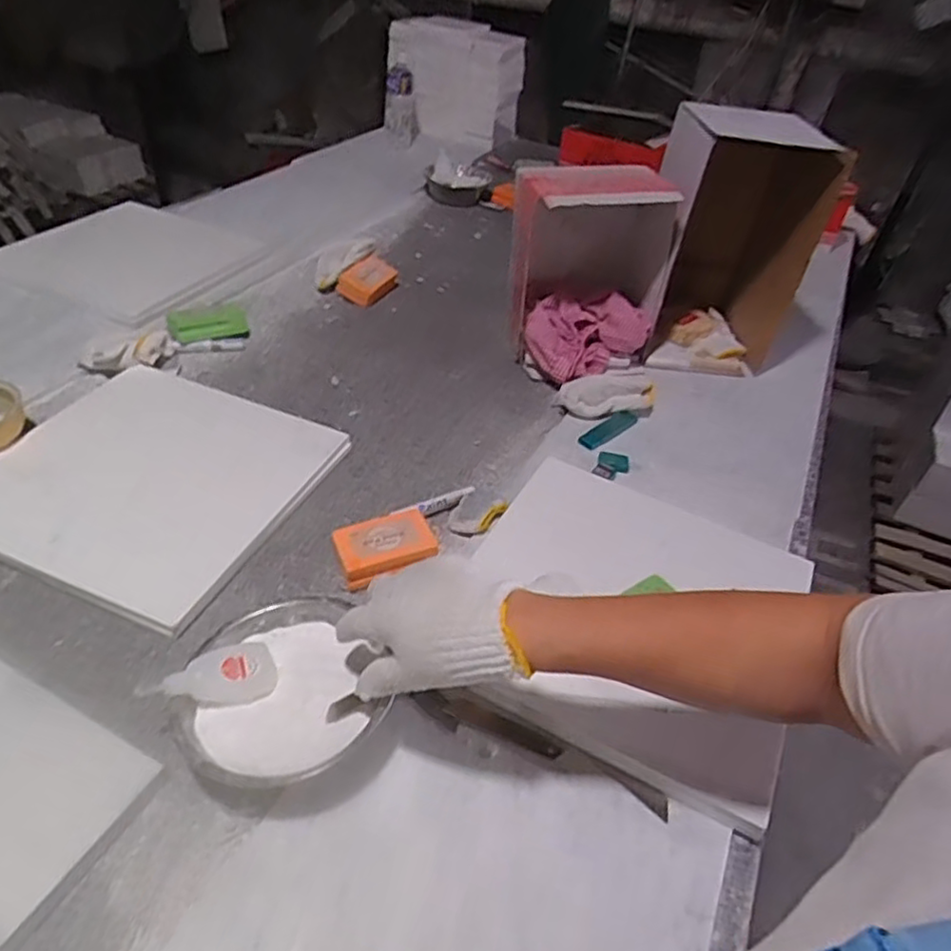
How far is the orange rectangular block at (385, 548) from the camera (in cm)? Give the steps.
Endpoints: (339, 562), (432, 531)
Actual size ≈ 9.8 cm
Size in the image = √((432 - 339)² + (562 - 531)²) = 98 px
Focal length ≈ 680 px
Distance from the camera = focal length · actual size / size in the image = 680 · 9.8 / 98 = 68.0 cm
